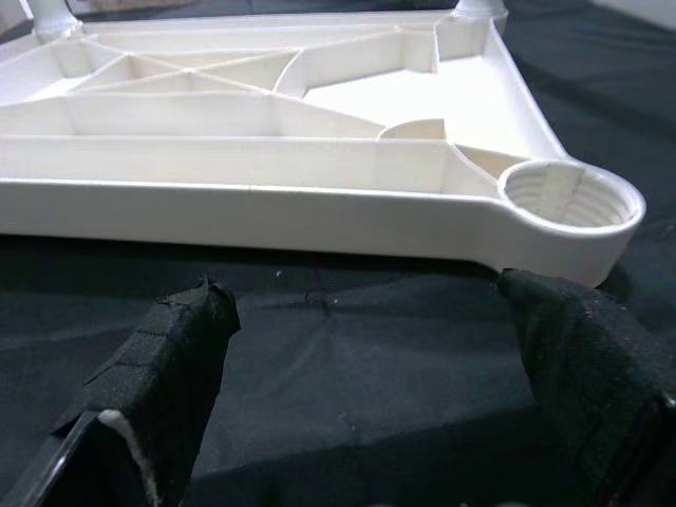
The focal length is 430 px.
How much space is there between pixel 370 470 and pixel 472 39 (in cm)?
42.3

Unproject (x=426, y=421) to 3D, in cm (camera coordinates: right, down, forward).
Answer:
(2.7, 5.6, 14.7)

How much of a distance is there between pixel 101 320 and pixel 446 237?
15.7cm

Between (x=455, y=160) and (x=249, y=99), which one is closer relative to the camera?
(x=455, y=160)

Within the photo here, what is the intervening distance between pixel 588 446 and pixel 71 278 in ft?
0.74

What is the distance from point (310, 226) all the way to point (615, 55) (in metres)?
0.40

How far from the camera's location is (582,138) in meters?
0.30

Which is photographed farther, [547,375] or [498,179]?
[498,179]

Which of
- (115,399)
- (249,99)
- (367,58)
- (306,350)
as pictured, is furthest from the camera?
(367,58)

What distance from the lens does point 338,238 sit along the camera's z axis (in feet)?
0.69

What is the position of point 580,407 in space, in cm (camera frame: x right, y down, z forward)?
(4.0, 2.6, 7.4)

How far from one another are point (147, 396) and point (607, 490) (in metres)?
0.07

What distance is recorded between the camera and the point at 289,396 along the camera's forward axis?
0.510 ft

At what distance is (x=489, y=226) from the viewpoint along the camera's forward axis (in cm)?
19.0

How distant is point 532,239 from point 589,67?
0.33 metres

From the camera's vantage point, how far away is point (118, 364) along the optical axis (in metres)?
0.07

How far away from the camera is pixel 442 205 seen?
0.19 meters

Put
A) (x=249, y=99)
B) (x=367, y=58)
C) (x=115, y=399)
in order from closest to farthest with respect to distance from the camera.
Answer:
(x=115, y=399), (x=249, y=99), (x=367, y=58)

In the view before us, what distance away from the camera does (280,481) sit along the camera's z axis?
5.42 inches

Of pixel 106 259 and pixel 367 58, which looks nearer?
pixel 106 259

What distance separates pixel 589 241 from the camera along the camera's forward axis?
16.5cm

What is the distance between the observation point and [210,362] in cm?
8.5

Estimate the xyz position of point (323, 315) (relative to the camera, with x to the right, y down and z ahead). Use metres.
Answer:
(-0.009, 0.025, 0.184)
